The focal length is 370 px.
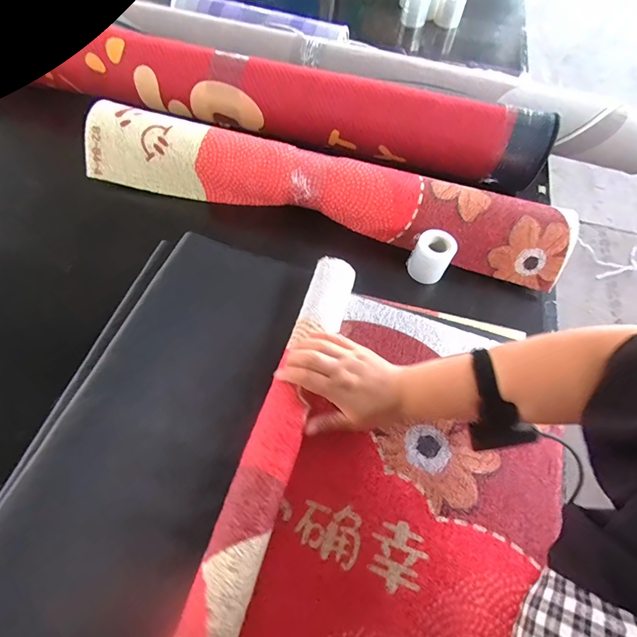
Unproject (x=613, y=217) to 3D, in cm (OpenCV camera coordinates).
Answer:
(155.2, -53.3, 193.4)

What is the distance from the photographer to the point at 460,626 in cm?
36.1

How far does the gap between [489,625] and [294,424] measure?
273mm

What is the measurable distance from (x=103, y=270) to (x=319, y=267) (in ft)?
1.38

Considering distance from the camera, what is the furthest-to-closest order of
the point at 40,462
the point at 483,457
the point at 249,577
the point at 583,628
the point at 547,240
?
the point at 547,240
the point at 483,457
the point at 40,462
the point at 249,577
the point at 583,628

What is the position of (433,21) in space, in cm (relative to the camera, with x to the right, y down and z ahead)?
(32.4, -84.0, 103.8)

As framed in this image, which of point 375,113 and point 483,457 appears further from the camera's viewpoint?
point 375,113

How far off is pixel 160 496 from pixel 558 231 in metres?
0.64

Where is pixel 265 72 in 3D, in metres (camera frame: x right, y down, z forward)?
(-0.093, -0.430, 0.643)

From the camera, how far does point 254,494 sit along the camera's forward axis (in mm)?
368

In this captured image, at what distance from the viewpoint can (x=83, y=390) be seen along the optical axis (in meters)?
0.43

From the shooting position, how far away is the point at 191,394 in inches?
17.02

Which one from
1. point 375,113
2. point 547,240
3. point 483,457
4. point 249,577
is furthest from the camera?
point 375,113

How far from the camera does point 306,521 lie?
1.310ft

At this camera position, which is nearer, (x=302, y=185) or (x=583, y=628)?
(x=583, y=628)

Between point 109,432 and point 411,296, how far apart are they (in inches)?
18.99

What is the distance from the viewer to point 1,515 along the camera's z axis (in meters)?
0.36

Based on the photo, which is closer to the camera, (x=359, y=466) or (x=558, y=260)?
(x=359, y=466)

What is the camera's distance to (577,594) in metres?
0.21

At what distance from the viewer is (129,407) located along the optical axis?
1.370 feet

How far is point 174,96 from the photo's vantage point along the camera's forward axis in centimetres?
69.0

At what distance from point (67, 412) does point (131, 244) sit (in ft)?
1.22

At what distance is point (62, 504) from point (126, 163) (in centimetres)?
51.6
